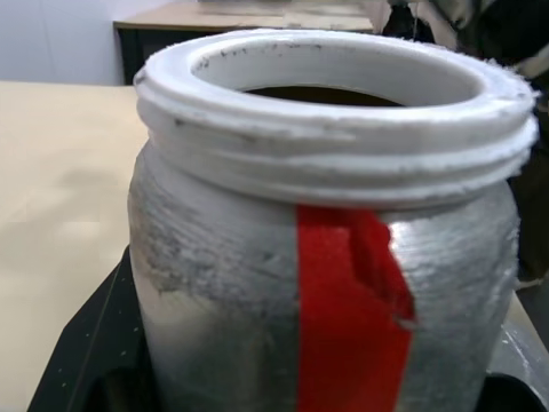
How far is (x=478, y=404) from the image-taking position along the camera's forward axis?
65mm

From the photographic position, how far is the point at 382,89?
69 millimetres

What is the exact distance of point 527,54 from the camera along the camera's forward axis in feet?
0.84

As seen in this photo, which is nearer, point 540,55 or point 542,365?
point 542,365

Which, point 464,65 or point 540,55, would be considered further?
point 540,55

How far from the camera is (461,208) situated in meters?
0.06

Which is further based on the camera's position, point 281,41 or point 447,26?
point 447,26

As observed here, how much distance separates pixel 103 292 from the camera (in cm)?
6.9

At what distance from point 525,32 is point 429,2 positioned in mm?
54

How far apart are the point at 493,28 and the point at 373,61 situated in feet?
0.73

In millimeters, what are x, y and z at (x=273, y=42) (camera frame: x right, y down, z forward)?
(0, -24, 66)

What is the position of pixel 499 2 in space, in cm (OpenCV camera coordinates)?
(11.6, -10.6, 23.9)

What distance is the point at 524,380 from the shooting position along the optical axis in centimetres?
6.3

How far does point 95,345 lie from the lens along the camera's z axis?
0.06m

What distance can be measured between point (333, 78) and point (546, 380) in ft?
0.17

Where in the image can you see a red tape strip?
[343,330]

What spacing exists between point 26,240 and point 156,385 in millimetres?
331

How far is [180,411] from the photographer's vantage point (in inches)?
2.33
